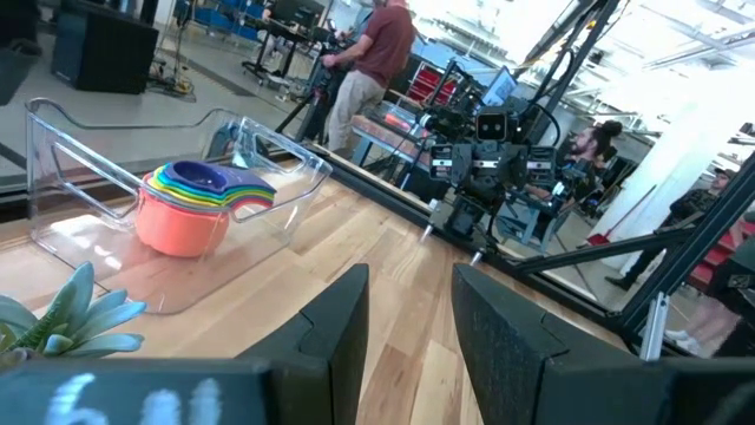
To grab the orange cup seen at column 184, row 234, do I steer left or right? Left
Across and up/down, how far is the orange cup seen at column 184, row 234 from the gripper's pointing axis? 187 mm to the left / 77 mm down
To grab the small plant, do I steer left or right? Left
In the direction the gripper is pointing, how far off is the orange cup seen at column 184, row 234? About 220 mm
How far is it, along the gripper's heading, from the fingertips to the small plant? About 41 mm
